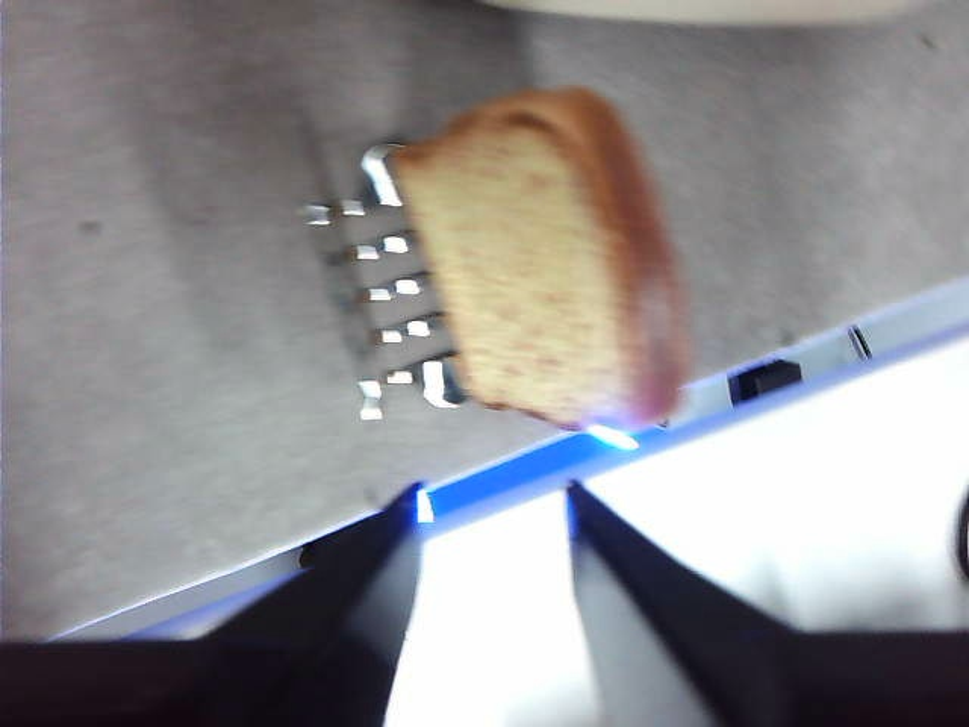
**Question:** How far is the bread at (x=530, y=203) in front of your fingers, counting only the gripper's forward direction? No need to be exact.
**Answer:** roughly 9 cm

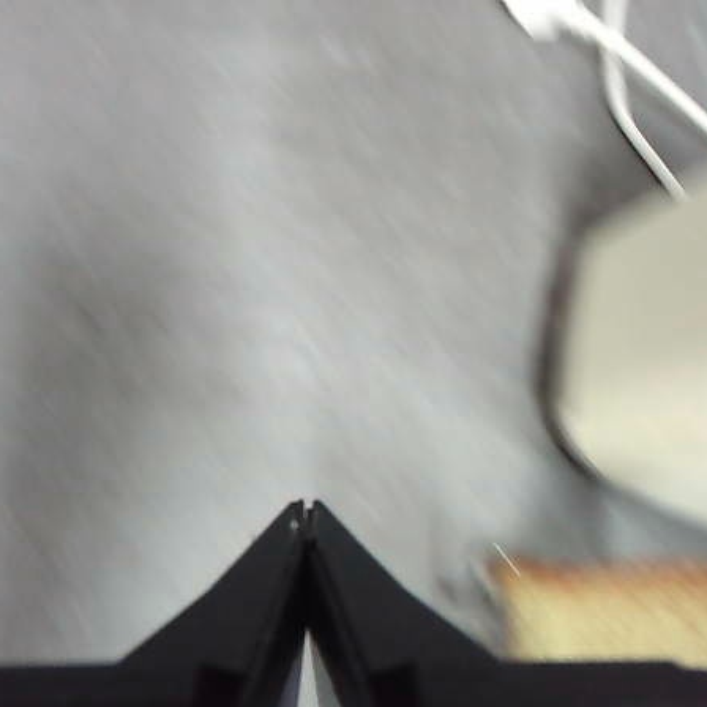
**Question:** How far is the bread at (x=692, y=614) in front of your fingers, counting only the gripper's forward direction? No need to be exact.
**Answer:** roughly 10 cm

